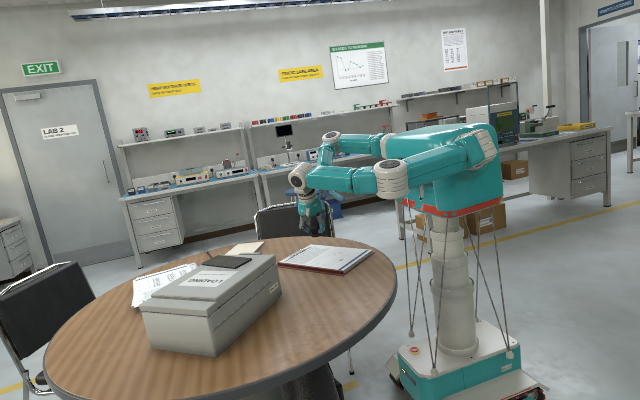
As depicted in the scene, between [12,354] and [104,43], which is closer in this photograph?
[12,354]

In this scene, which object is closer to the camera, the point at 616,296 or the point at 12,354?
the point at 12,354

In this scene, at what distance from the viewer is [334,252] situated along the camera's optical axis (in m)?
1.457

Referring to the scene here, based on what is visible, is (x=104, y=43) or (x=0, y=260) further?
(x=104, y=43)

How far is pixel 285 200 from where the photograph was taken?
5.204 metres

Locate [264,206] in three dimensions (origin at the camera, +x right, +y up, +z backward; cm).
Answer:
(-74.0, -8.7, -504.7)

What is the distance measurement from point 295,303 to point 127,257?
14.011ft

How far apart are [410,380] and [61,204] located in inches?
176.93

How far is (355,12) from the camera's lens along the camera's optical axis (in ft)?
16.780

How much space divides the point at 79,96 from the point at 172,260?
2.153 metres

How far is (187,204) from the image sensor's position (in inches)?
190.49

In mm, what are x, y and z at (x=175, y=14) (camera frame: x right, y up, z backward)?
(-1595, 2048, -4179)

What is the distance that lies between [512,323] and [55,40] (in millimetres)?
5131

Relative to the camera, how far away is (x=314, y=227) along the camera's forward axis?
1.290 meters

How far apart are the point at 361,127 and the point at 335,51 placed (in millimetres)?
1079

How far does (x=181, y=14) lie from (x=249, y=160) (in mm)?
1831

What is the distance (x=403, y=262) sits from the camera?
10.467ft

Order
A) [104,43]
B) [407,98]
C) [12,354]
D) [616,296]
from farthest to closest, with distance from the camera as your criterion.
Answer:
1. [407,98]
2. [104,43]
3. [616,296]
4. [12,354]

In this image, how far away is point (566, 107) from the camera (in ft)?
20.942

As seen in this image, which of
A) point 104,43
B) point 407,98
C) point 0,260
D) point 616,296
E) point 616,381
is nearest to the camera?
point 616,381

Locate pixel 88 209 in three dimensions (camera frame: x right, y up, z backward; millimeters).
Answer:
(-2755, -113, -4505)

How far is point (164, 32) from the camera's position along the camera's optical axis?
4.487 m

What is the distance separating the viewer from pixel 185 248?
15.361ft
